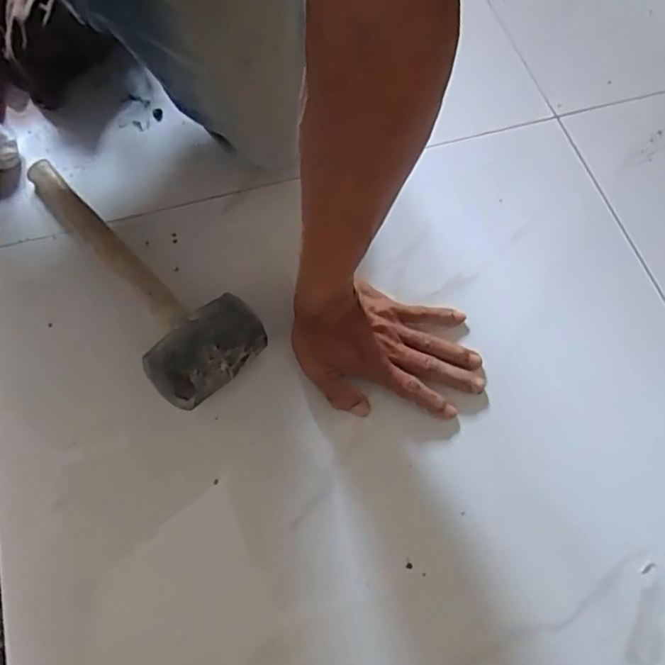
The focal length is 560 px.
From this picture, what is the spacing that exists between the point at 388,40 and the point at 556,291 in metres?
0.346

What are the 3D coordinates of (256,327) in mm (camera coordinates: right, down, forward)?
(-61, -4, 448)

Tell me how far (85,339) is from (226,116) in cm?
22.8

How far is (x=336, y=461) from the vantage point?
45.4cm

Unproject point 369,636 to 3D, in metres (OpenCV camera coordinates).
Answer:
(0.027, 0.221, 0.408)

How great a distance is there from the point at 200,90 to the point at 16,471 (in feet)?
1.136

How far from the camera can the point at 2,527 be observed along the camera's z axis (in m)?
0.428

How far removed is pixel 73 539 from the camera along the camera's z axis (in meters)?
0.433

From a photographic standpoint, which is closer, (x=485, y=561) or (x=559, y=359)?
(x=485, y=561)

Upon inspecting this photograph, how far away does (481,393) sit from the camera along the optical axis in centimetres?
47.4

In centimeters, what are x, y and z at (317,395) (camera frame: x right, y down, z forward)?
(-1.2, 5.3, 47.5)

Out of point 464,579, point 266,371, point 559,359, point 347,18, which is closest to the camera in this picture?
point 347,18

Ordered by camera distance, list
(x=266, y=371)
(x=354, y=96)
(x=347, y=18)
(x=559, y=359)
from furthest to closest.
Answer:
(x=559, y=359)
(x=266, y=371)
(x=354, y=96)
(x=347, y=18)

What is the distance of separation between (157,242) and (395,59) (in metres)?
0.326

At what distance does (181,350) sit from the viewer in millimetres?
420

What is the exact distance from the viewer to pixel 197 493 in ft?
1.469

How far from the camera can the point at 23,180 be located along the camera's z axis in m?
0.560

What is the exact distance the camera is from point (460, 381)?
471mm

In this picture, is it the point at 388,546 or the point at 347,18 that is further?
the point at 388,546

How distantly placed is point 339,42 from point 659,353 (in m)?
0.399

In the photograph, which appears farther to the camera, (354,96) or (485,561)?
(485,561)

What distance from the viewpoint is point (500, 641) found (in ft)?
1.327

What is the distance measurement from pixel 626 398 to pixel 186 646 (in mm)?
420
